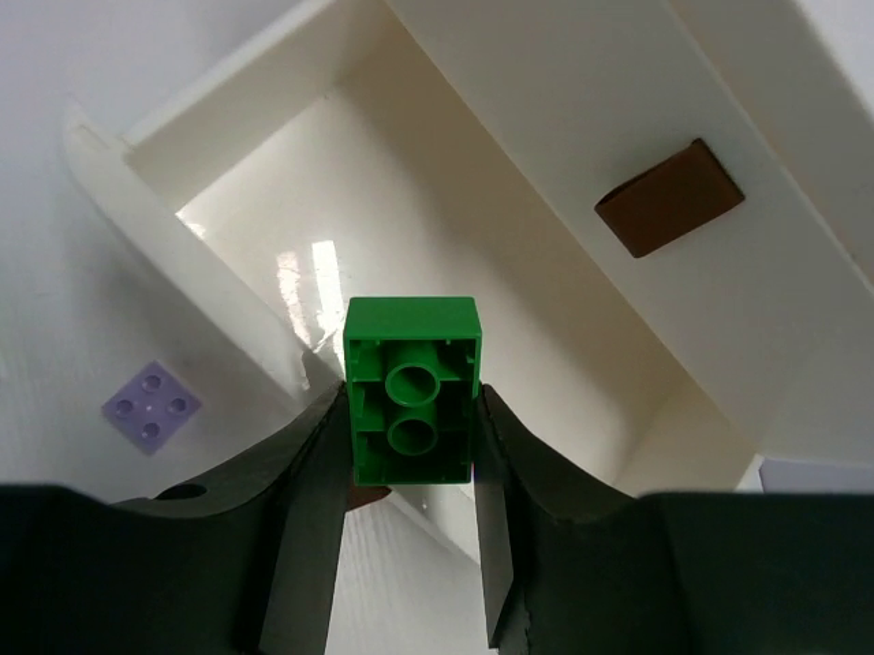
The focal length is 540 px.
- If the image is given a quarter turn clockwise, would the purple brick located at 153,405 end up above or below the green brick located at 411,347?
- above
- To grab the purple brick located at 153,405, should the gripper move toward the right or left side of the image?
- left
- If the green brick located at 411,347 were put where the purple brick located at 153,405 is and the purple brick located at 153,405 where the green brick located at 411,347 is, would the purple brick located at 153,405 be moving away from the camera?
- no
